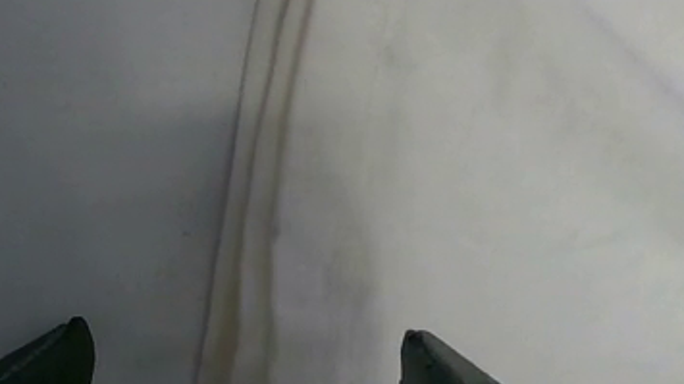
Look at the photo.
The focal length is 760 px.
(1) Is the cloth near x=567, y=105 on the left or right of the gripper as seen in the photo?
Solution: Right
(2) How far in front of the tool tip does the cloth near x=567, y=105 sit along the approach axis, ignoring sideways offset, in mm? Roughly is fine.
Solution: About 62 mm
